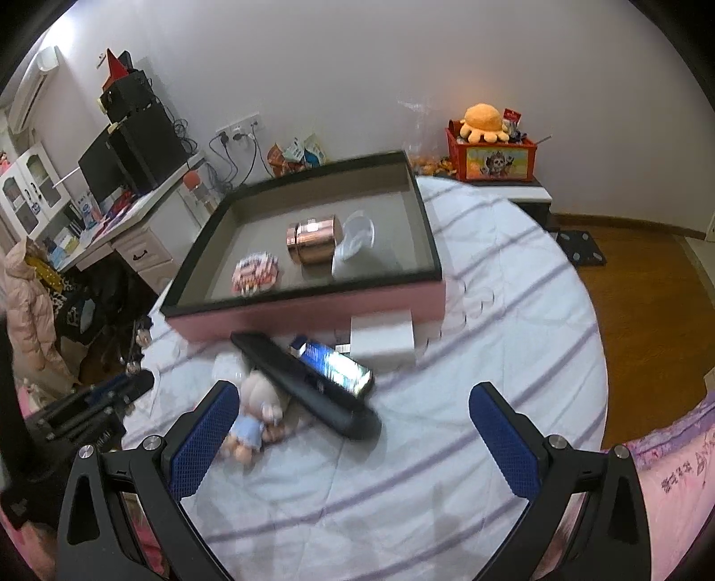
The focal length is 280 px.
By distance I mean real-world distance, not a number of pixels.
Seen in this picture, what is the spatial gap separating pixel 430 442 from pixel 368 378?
0.065m

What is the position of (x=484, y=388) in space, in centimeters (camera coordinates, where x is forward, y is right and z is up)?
(9.7, 5.2, -3.2)

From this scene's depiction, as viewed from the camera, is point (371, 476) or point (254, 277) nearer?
point (371, 476)

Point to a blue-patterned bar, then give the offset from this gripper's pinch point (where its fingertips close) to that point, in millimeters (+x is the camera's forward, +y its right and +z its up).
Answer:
(340, 364), offset (81, -10, -9)

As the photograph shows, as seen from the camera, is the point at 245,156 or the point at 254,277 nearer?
the point at 254,277

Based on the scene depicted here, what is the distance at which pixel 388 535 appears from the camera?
0.429 feet

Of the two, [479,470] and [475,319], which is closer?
[479,470]

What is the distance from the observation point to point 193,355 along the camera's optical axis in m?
0.266

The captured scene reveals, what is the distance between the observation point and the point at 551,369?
16.8 cm

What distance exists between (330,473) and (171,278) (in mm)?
1196

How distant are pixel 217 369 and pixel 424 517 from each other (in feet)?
0.679

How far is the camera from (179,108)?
0.871 metres

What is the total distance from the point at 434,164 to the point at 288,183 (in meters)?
0.838

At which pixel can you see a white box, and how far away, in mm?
(382,338), 207 mm

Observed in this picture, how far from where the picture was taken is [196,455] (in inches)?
2.73

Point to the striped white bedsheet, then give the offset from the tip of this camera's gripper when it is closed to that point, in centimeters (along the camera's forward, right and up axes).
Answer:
[492, 322], offset (8.0, 11.5, 2.4)

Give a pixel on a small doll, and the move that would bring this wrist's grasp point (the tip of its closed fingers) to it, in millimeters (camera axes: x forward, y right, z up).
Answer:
(255,416), offset (60, -75, -47)

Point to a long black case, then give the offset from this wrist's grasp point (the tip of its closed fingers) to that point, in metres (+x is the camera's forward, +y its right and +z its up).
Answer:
(309, 385), offset (0.054, -0.031, -0.018)

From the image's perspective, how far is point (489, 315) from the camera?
0.213 meters

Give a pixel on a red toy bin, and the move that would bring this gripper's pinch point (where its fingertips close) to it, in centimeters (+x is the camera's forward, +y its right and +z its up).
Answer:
(496, 158), offset (66.7, 52.3, 57.2)

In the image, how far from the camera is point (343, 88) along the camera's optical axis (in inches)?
32.99

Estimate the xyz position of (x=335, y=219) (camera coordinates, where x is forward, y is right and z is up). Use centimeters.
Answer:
(27.3, -1.7, 8.9)

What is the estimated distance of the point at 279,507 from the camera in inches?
6.16
